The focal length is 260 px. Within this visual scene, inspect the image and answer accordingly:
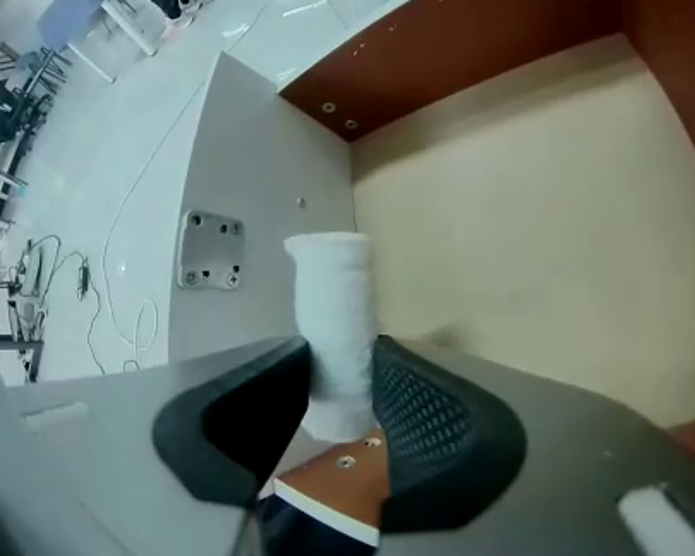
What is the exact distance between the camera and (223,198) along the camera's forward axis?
0.462 feet

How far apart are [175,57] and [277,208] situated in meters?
1.76

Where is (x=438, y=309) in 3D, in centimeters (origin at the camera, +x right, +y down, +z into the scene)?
(6.7, 2.5, 19.0)

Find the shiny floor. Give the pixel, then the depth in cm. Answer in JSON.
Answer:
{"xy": [138, 110], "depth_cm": 99.8}

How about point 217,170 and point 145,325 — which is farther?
point 145,325

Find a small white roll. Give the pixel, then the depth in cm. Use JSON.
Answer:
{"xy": [333, 297], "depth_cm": 10.3}

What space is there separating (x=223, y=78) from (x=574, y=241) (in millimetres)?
262

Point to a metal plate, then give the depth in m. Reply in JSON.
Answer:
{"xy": [213, 253], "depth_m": 0.134}

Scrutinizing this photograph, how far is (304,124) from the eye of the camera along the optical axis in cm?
19.9

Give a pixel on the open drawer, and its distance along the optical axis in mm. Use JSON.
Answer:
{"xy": [483, 18], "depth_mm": 99}

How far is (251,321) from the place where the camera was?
15.8 cm

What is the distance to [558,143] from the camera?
0.427ft

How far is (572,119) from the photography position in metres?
0.12

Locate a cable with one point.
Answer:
(114, 320)

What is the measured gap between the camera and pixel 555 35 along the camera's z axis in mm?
99

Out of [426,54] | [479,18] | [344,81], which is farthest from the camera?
[344,81]

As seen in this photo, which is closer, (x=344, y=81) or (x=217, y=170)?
(x=217, y=170)

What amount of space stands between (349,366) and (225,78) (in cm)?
19.9

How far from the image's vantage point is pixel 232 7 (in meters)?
0.94

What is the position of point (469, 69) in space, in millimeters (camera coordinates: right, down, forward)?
(96, -153, 144)

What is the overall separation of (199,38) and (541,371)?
6.301 feet

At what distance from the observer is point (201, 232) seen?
12.9 centimetres
